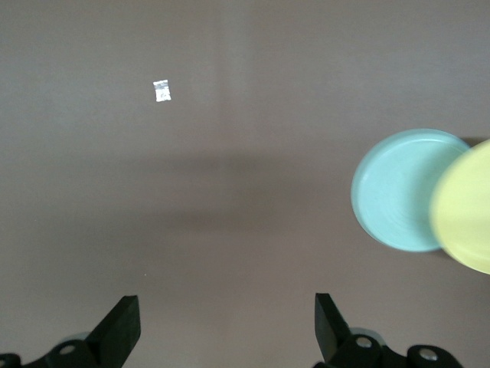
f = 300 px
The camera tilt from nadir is 16°.
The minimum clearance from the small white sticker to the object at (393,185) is 29.5 cm.
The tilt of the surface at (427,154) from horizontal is 8°.
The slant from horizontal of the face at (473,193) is 6°.
